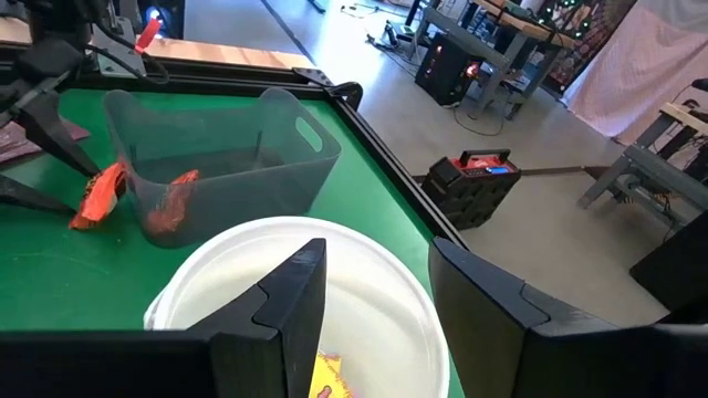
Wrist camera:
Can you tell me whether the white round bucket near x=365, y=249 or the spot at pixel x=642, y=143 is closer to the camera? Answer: The white round bucket near x=365, y=249.
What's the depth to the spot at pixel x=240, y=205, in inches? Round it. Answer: About 13 in.
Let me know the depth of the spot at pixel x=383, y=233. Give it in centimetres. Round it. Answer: About 43 cm.
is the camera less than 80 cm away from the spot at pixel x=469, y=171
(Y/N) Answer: N.
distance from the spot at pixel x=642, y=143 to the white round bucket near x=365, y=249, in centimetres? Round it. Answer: About 290 cm.
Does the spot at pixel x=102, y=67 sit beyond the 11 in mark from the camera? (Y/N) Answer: Y.
